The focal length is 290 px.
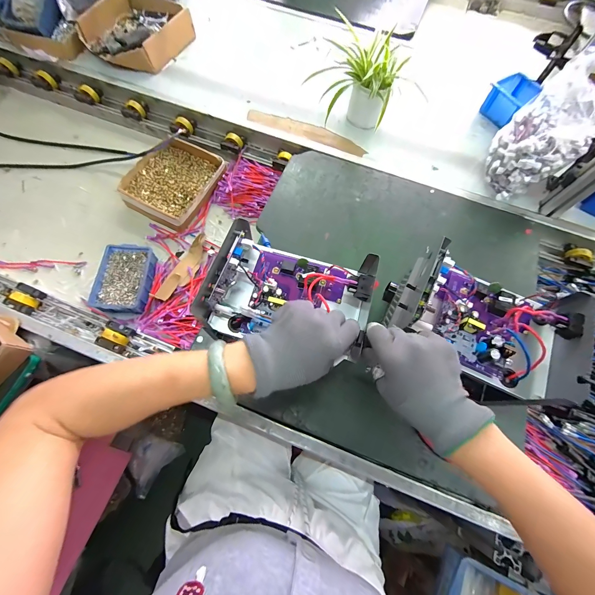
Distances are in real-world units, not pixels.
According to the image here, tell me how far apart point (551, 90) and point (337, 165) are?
1.430ft

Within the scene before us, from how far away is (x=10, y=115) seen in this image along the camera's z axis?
2.713ft

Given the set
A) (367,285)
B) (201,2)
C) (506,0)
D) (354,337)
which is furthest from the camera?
(506,0)

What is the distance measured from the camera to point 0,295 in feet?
1.989

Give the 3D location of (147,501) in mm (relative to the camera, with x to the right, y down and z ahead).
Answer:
(-537, 733, 1034)

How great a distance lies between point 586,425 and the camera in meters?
0.557

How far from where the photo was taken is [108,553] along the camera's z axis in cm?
94.2

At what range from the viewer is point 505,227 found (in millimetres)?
641

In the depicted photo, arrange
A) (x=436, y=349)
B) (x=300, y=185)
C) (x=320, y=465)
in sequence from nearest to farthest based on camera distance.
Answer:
(x=436, y=349)
(x=320, y=465)
(x=300, y=185)

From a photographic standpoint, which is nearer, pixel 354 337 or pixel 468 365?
pixel 354 337

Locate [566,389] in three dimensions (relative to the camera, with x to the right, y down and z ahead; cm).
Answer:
(32.6, 11.1, 34.9)

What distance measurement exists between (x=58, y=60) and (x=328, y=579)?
122.8 cm

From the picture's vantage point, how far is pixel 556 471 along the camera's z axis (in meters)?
0.529

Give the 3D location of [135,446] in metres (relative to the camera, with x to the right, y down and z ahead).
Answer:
(-0.624, 0.574, 1.109)

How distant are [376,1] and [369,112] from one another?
569mm

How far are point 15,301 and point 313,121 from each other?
0.789 metres

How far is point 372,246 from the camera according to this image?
595mm

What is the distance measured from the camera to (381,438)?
0.477m

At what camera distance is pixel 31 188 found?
2.466ft

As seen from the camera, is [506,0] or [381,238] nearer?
[381,238]

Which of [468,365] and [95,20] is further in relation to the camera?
[95,20]

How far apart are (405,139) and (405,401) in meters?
0.743

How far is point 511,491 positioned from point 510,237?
0.555m
